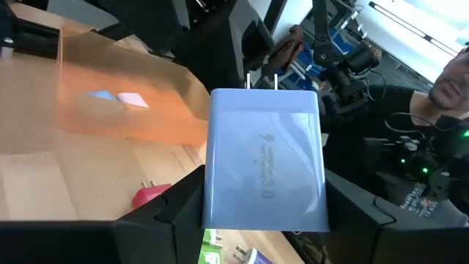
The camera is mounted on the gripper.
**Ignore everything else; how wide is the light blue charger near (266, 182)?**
about 0.043 m

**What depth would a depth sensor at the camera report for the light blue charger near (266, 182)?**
about 0.086 m

